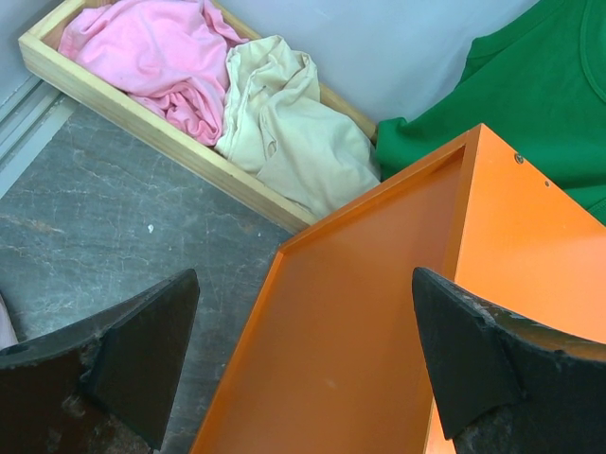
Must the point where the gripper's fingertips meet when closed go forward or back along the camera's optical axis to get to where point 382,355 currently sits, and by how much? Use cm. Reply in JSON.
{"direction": "forward", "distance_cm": 7.3}

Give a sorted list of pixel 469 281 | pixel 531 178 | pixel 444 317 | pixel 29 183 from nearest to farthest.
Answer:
1. pixel 444 317
2. pixel 469 281
3. pixel 531 178
4. pixel 29 183

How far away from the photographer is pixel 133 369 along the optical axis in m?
0.094

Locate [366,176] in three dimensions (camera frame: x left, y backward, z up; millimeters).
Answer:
(-86, -545, 73)

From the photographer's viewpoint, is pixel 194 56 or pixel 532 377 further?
pixel 194 56

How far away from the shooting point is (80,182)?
438 mm

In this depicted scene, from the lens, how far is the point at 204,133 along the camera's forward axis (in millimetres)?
489

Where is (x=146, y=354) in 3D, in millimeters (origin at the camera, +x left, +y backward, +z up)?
(45, -101, -35)

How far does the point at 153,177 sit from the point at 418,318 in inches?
17.01

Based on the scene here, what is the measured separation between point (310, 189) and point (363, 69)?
0.208 metres

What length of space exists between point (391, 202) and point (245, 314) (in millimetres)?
266

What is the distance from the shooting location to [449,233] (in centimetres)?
21.5

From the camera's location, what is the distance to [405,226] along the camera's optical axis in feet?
0.904

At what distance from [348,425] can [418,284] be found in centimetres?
12.6

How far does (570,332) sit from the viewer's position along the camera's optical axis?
227 mm

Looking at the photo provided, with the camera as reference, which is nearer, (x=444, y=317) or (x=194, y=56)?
(x=444, y=317)

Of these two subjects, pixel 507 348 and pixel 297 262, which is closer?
pixel 507 348

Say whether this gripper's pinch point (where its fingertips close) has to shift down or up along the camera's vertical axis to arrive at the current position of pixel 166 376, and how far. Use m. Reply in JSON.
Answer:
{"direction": "down", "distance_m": 0.028}

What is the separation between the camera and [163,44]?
0.471 m

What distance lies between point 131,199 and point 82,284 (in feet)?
0.378

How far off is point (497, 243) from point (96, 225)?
42.2 cm

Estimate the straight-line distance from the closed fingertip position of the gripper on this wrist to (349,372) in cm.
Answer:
12.4

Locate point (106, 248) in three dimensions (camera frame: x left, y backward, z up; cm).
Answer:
(23.8, -43.1, -2.6)

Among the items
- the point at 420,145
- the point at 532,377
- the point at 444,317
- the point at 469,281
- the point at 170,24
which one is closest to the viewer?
the point at 532,377

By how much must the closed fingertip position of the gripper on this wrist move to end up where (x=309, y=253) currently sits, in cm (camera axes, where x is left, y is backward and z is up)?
(-0.3, -28.8, -1.2)

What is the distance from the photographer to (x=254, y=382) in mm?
374

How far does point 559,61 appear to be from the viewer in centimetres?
35.5
